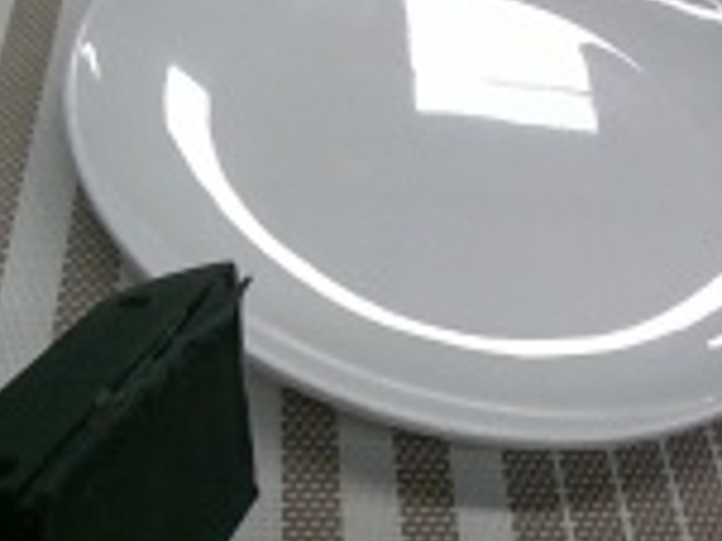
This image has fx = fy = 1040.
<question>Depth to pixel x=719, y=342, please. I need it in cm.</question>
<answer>~23.2 cm</answer>
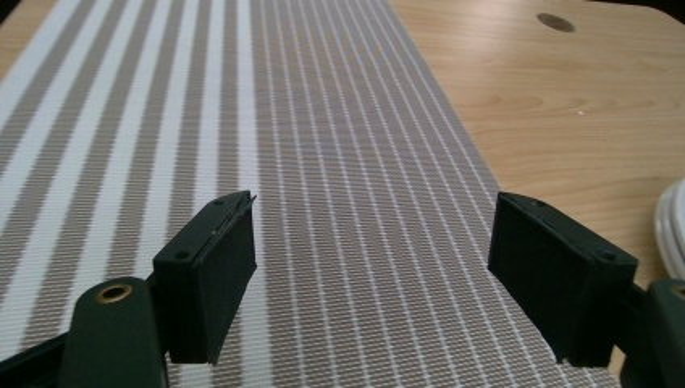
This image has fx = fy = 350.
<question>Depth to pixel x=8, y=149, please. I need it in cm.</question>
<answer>~18.1 cm</answer>
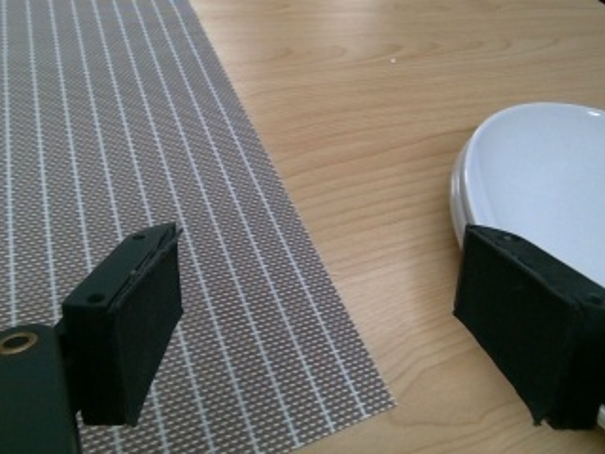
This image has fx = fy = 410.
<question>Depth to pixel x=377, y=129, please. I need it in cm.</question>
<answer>~24.3 cm</answer>
